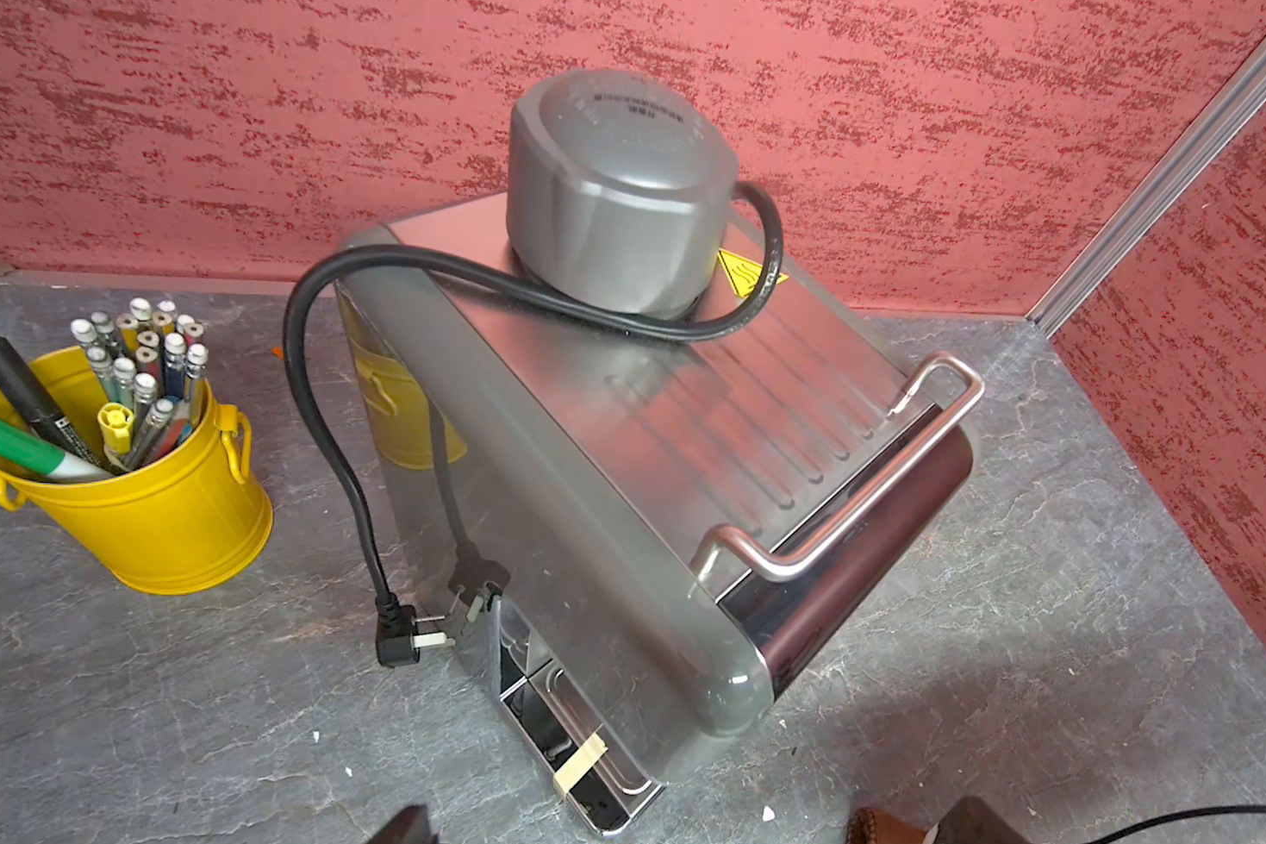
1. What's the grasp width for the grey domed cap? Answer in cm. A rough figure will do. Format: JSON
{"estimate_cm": 7}
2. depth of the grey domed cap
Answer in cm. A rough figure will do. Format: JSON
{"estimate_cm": 17}
